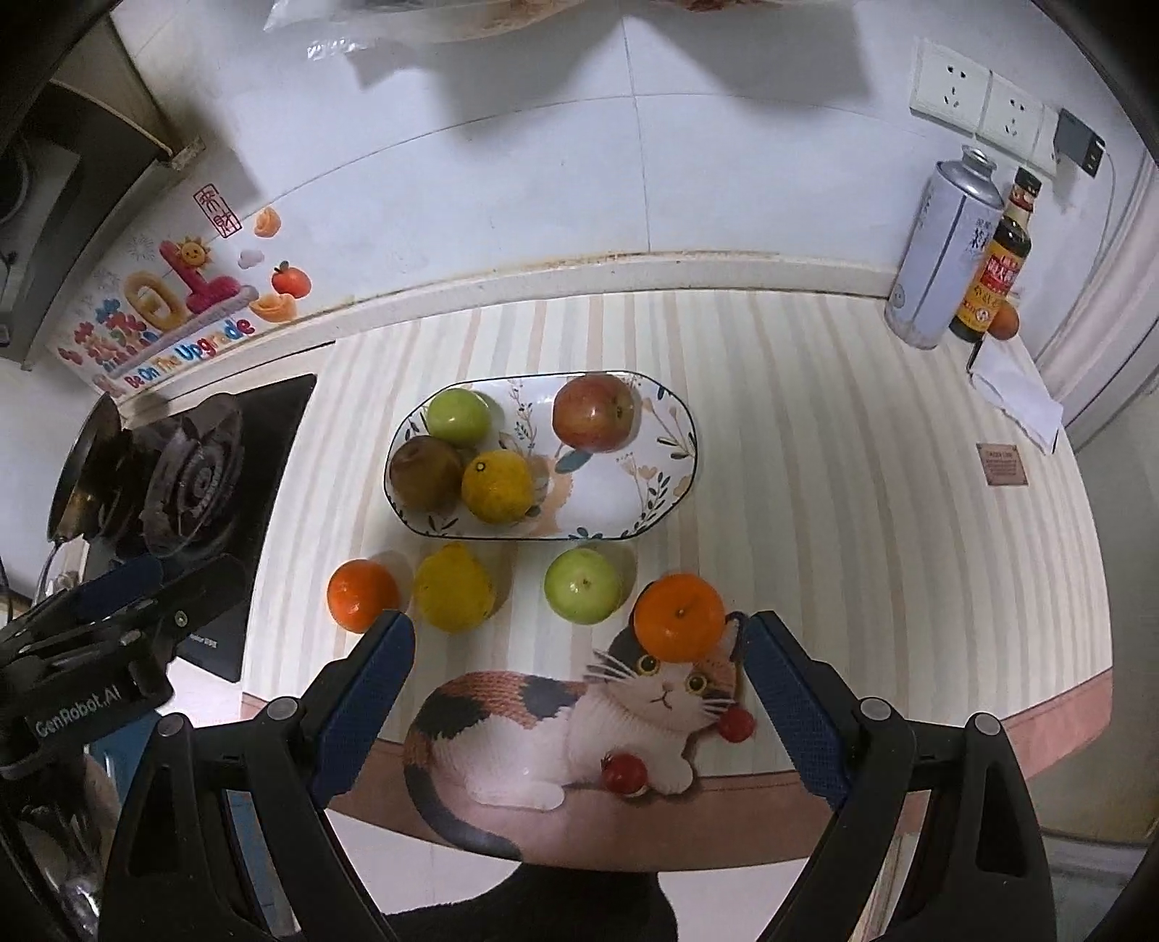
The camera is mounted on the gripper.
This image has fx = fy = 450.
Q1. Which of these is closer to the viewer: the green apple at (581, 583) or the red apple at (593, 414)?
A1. green apple

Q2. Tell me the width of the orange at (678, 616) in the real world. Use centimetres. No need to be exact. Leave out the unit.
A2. 6

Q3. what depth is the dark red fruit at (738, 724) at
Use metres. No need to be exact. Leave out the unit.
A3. 0.27

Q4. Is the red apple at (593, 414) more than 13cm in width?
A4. no

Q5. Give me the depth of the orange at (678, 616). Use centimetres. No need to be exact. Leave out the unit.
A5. 28

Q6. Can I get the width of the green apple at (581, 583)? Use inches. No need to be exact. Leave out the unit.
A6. 2

